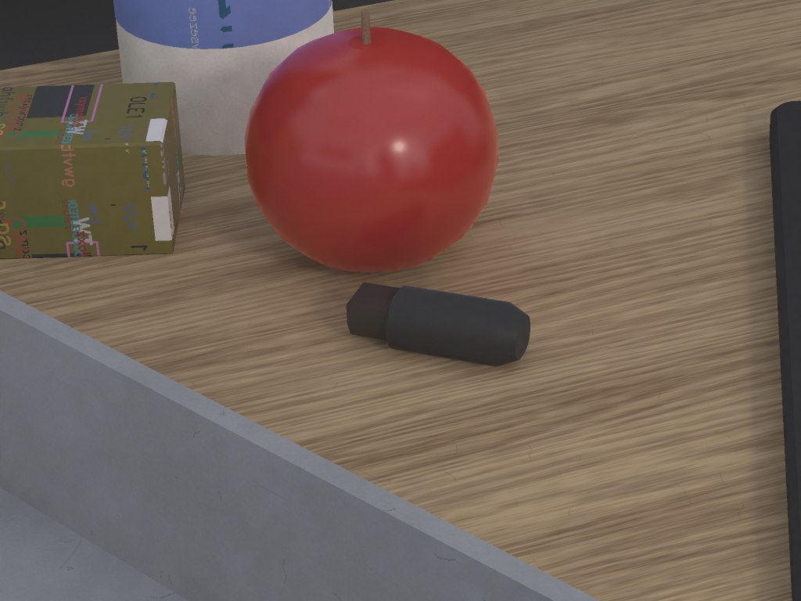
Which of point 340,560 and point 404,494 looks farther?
point 404,494

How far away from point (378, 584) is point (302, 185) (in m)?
0.19

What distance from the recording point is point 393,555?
47.5 cm

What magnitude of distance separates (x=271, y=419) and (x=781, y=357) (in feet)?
0.47

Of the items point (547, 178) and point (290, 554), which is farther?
point (547, 178)

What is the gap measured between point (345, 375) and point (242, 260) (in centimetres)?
7.7

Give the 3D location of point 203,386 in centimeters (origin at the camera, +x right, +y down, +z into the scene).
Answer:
(-5.7, 2.5, 63.3)

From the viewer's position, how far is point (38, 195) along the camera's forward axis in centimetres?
68.8

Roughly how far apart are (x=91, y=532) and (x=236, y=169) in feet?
0.70

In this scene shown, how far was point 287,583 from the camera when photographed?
508mm

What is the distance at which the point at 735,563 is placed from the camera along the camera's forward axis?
553 millimetres

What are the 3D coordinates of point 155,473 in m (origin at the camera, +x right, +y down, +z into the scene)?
(-0.059, 0.042, 0.530)

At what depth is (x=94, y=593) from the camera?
54.7 cm

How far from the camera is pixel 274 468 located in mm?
493

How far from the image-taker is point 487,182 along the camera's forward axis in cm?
66.6

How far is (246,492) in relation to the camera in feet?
1.66

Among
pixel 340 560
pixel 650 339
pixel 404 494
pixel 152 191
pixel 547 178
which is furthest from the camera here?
pixel 547 178
